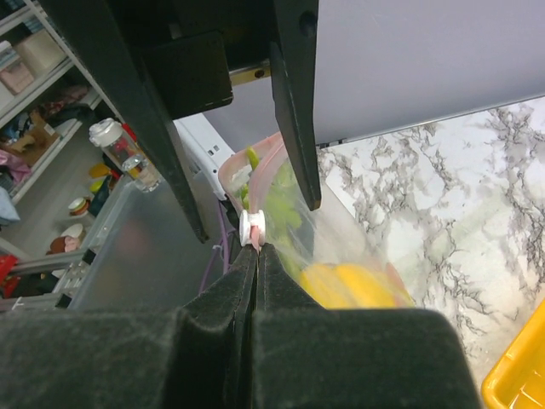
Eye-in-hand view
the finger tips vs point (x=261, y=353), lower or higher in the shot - higher
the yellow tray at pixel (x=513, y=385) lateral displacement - 0.24 meters right
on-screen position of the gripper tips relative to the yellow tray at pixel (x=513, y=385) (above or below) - above
